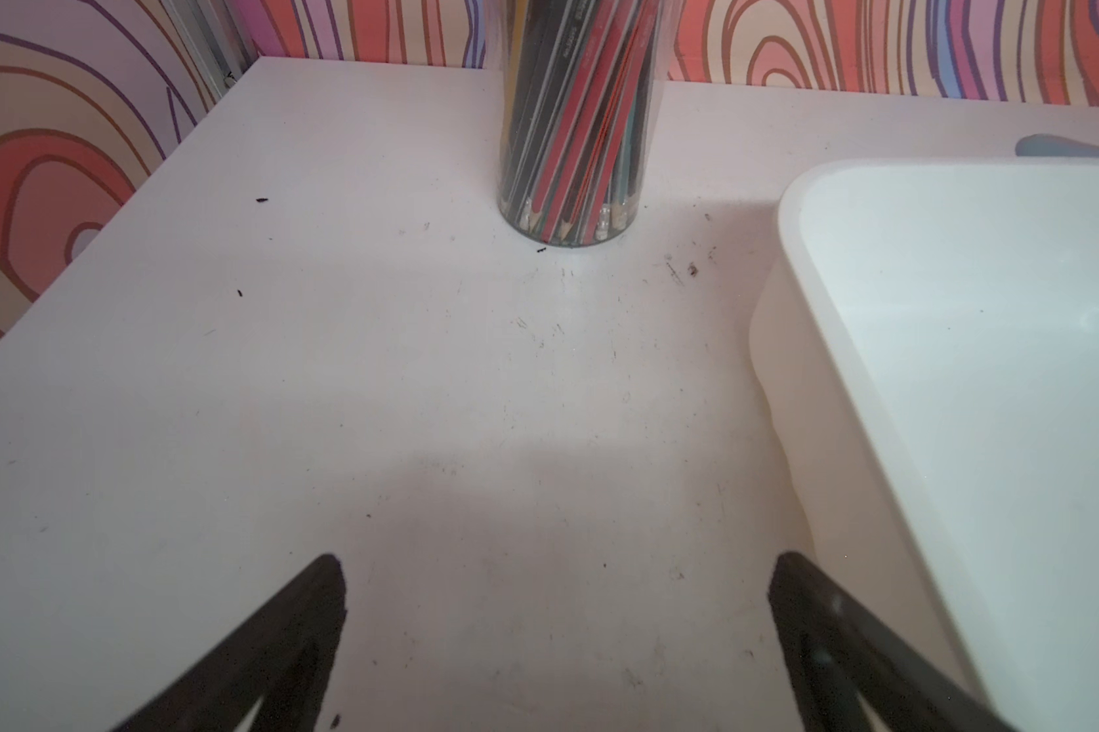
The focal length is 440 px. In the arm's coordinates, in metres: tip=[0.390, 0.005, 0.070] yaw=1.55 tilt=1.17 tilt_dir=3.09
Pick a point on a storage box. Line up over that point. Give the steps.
Storage box: pixel (1015, 366)
Going straight down, the gripper lands at: (545, 626)
Error right in the picture ≈ 0.209 m
Error up in the picture ≈ 0.092 m
Picture right, in the arm's axes = (cos(yaw), sin(yaw)) = (cos(1.55), sin(1.55)) = (0.021, 1.000)
Picture up, in the arm's axes = (-sin(yaw), cos(yaw)) = (-1.000, 0.021)
Move = error right × picture right + error up × picture up = 0.209 × (0.021, 1.000) + 0.092 × (-1.000, 0.021) = (-0.088, 0.211) m
New position = tip + move = (0.390, 0.005) + (-0.088, 0.211) = (0.302, 0.216) m
Length of the move = √((-0.088)² + 0.211²) = 0.229 m
Lined up before the move (within 0.02 m)? 0.229 ≥ 0.02, so no
